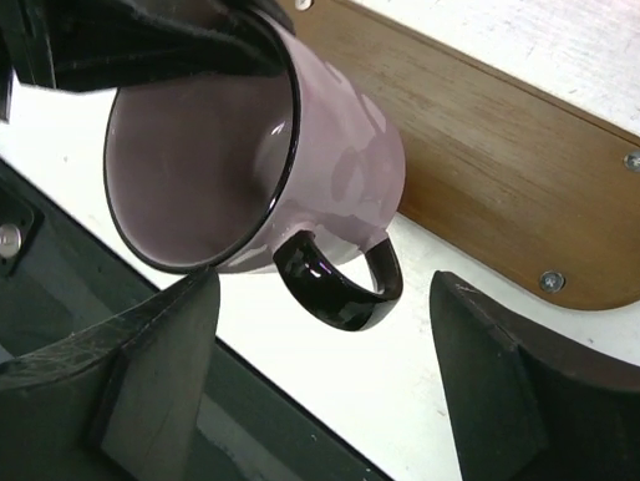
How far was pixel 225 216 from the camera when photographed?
20.4cm

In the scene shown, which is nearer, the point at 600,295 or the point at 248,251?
the point at 248,251

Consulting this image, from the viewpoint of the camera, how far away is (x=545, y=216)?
0.267 m

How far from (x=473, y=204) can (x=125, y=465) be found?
0.238 metres

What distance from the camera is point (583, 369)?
74mm

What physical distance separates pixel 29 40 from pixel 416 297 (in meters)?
0.257

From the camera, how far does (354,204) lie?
6.75 inches

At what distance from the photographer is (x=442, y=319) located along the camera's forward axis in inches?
5.28

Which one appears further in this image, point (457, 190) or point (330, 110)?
point (457, 190)

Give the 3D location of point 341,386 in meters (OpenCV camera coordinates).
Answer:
(0.015, 0.099, 0.338)

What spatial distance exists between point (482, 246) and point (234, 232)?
151 mm

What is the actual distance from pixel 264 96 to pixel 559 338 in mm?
151

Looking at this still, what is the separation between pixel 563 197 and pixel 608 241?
3.2 centimetres

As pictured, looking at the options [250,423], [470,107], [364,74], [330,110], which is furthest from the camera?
[250,423]

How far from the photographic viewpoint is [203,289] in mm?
132

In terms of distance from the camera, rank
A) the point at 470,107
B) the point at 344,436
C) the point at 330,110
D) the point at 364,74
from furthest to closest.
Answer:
the point at 344,436 > the point at 364,74 > the point at 470,107 > the point at 330,110

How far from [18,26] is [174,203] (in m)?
0.089

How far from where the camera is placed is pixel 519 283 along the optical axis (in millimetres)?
274

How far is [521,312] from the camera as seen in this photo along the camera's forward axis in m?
0.296

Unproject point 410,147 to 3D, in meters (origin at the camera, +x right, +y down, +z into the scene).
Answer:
(0.055, -0.056, 0.292)

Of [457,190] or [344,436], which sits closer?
[457,190]

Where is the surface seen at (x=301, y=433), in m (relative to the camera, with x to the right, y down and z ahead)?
(-0.012, 0.134, 0.348)

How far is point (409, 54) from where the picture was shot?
29.1cm
